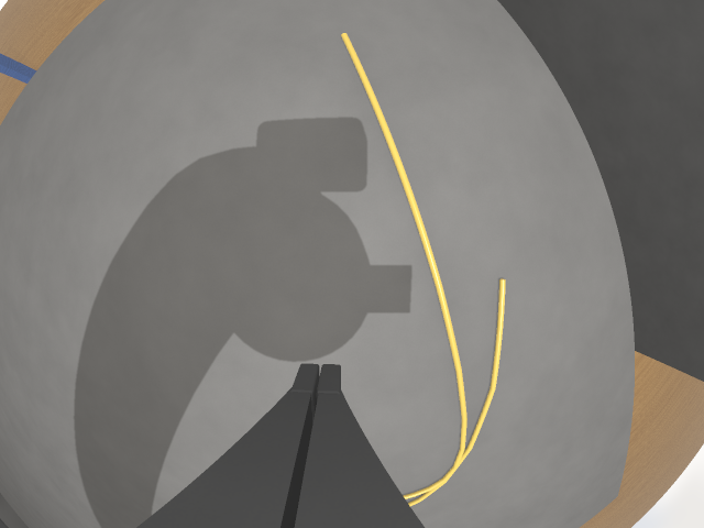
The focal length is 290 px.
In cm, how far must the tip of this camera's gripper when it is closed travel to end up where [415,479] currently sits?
14.4

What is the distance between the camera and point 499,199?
157mm

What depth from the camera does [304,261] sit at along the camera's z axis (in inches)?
6.18

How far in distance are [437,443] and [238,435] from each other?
0.14m

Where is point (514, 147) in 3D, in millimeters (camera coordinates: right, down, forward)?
(103, -74, 154)

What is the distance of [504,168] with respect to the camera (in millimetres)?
155

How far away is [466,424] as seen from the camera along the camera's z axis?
0.552 feet

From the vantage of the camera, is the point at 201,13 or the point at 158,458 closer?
the point at 201,13

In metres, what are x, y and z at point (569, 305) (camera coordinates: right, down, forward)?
(0.155, 0.029, 0.165)

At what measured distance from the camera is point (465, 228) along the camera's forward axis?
0.16 meters

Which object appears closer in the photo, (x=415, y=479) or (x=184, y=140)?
(x=184, y=140)

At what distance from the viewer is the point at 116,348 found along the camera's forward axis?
15.9cm

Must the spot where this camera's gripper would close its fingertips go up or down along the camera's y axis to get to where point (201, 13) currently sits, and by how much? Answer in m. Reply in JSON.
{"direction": "up", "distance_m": 0.235}

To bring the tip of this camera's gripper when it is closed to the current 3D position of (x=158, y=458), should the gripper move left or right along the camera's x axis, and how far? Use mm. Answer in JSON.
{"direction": "left", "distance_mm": 153}

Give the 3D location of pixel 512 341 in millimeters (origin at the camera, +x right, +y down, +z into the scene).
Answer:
(105, 51, 166)

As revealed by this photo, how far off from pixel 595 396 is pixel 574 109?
50.5 cm

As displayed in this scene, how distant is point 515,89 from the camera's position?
0.491 feet

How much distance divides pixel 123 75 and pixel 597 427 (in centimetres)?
52.2

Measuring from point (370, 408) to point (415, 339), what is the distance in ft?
0.18

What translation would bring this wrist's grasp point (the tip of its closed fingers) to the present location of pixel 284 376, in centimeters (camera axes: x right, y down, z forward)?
(-2.8, 1.9, 5.0)

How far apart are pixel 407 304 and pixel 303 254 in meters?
0.07

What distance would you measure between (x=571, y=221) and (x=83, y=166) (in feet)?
1.19

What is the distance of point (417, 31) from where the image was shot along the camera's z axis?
5.68 inches

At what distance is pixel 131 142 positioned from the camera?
0.478ft
